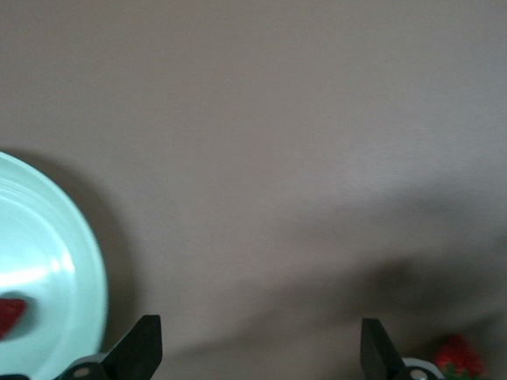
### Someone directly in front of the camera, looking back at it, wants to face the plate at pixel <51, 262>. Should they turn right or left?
Right.

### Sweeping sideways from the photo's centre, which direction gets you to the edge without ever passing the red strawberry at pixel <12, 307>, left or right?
Right.

